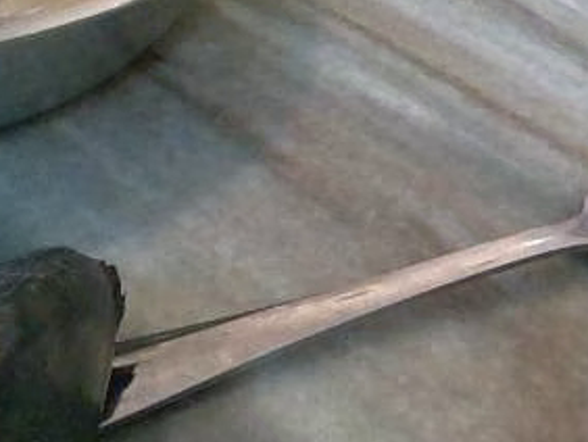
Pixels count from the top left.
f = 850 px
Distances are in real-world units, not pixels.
The straight-line distance between point column 249, row 415 and point column 491, row 422 is 0.03 metres.
Point column 88, row 17 appears at a camera distance of 0.12 metres.
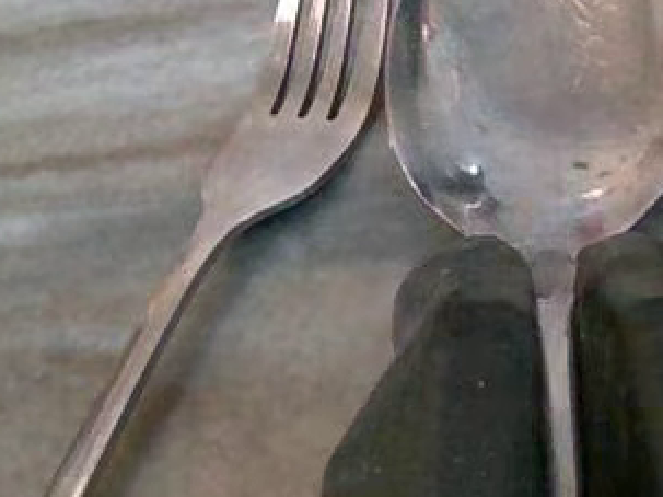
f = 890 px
The straight-line distance between point column 524, row 368 and point column 349, row 156 is 0.06 metres.
Point column 349, row 156 appears at a camera distance of 0.13 metres.
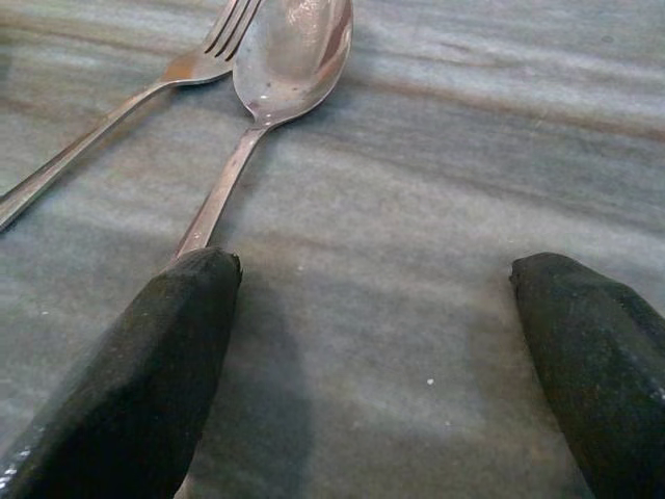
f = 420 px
The straight-line distance between point column 541, row 326 and point column 83, row 385 is 0.08 metres.
Point column 126, row 59 appears at a camera distance of 0.17 metres.
